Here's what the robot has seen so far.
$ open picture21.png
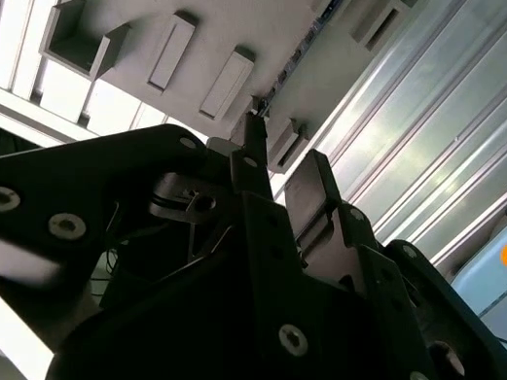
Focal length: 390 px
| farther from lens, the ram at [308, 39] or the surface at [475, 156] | the surface at [475, 156] |
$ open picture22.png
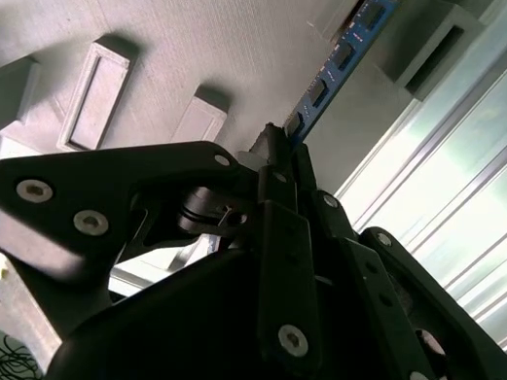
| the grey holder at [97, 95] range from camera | 17.2 centimetres |
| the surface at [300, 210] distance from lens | 12.4 centimetres |
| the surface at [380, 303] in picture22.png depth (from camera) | 8.2 centimetres |
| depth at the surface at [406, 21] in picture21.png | 26.8 centimetres |
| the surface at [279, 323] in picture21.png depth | 6.7 centimetres |
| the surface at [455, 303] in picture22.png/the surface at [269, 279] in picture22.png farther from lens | the surface at [455, 303] in picture22.png |
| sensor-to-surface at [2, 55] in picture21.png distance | 28.8 centimetres |
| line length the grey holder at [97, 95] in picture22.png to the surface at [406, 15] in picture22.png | 13.9 centimetres |
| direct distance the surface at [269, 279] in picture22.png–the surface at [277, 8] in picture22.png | 12.6 centimetres |
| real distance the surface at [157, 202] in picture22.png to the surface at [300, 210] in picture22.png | 4.7 centimetres |
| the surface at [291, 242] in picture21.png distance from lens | 8.8 centimetres |
